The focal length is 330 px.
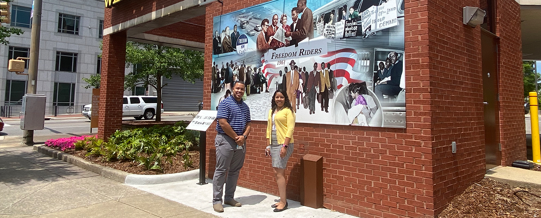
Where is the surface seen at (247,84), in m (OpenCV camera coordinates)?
(-0.45, -0.47, 6.38)

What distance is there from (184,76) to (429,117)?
1474 centimetres

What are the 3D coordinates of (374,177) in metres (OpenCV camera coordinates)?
(1.43, 0.93, 4.57)

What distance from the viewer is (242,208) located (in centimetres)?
513

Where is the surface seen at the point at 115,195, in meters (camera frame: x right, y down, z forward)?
(-2.66, 1.49, 5.76)

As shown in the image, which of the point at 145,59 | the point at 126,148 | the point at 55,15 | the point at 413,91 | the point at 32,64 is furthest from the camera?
the point at 55,15

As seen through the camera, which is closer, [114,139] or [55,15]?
[114,139]

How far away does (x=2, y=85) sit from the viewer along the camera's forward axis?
29.1 m

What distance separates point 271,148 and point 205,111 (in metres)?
1.99

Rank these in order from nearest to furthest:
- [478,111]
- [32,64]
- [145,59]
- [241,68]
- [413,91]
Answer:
[413,91], [478,111], [241,68], [32,64], [145,59]

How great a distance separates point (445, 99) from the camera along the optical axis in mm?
4488

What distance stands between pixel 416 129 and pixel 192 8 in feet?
19.2

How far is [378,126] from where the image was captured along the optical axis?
452 centimetres

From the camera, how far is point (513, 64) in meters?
6.93

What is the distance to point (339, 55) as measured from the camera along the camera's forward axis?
503 cm

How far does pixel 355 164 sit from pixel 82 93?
112 ft

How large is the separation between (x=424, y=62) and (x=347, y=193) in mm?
2096

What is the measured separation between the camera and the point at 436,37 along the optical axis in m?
4.38

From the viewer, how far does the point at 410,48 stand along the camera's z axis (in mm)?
4324

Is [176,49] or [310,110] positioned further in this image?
[176,49]

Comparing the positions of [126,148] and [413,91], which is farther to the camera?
[126,148]

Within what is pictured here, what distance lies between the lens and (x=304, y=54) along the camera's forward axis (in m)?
5.49

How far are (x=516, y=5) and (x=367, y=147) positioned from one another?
534 cm
